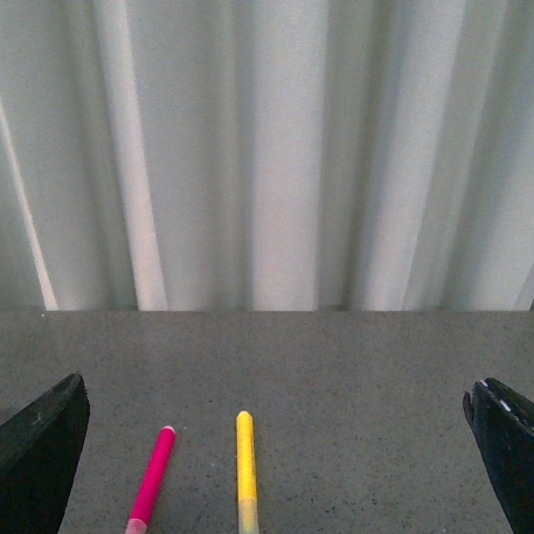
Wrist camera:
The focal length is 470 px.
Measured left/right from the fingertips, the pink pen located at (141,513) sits 8 centimeters left.
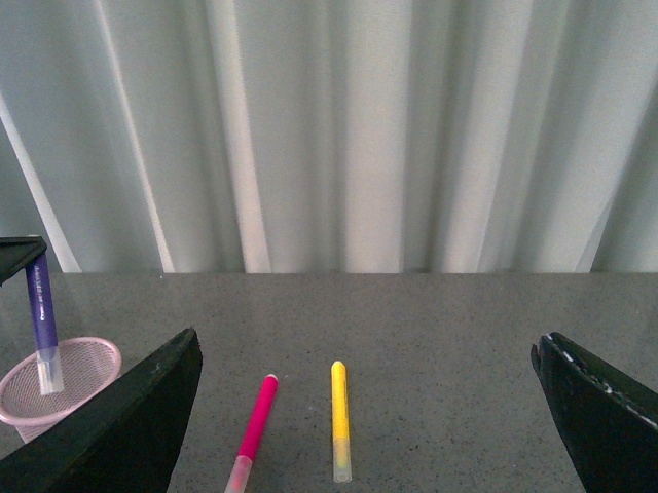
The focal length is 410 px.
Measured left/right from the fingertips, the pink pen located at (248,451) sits 8 centimeters left.
